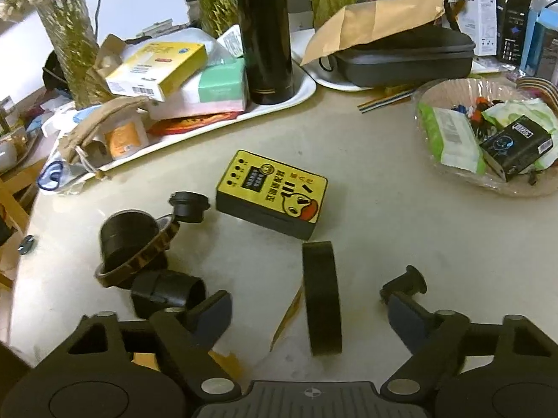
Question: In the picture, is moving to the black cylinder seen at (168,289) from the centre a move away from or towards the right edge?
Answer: away from

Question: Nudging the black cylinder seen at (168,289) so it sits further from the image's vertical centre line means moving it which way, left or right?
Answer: left

